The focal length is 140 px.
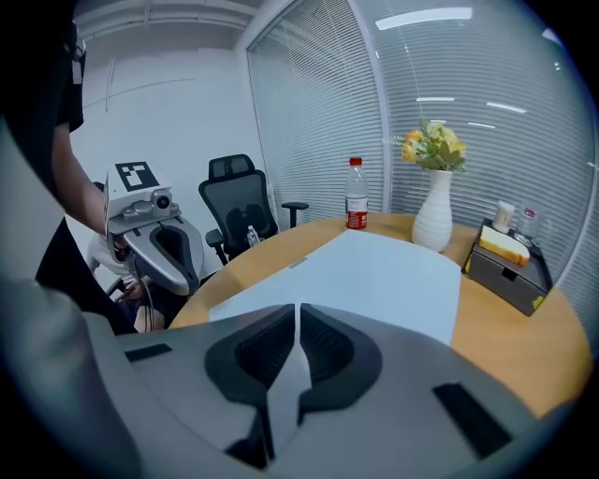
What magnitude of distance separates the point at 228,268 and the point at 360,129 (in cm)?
83.1

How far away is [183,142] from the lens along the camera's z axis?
34.49 inches

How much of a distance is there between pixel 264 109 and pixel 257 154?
0.41 m

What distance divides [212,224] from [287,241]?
43.12 inches

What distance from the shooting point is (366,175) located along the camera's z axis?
0.67 m

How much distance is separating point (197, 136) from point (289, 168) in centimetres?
89.9

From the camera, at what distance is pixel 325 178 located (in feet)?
2.84

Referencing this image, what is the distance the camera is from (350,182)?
34.6 cm

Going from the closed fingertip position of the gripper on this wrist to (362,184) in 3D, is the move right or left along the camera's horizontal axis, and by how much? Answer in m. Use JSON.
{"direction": "right", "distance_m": 0.166}

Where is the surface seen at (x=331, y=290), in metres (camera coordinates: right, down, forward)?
(0.042, 0.073, 0.183)

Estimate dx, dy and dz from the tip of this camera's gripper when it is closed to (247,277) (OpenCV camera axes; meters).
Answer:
(-0.119, 0.042, 0.207)

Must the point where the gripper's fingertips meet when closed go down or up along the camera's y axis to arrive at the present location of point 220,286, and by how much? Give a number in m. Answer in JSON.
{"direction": "down", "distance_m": 0.062}

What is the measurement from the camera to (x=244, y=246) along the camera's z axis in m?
1.04

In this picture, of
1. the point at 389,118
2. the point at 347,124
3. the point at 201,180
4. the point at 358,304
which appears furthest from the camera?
the point at 201,180

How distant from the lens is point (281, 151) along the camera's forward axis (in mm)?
1031

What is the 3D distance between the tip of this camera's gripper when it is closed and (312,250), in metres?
0.28

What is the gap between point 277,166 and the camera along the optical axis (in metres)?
1.14

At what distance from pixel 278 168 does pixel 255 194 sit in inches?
12.07

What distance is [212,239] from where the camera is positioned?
0.63m

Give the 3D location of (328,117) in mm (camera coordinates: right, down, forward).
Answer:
(160, -681, 652)

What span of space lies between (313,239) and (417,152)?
356mm

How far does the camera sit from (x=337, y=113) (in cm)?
61.1

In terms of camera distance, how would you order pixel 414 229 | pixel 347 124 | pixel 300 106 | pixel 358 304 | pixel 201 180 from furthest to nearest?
pixel 201 180
pixel 300 106
pixel 347 124
pixel 414 229
pixel 358 304

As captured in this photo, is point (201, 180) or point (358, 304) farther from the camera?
point (201, 180)

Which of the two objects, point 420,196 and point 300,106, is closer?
point 420,196

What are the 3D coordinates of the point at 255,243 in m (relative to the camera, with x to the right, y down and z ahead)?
(-0.320, 0.046, 0.956)

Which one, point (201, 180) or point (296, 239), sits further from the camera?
point (201, 180)
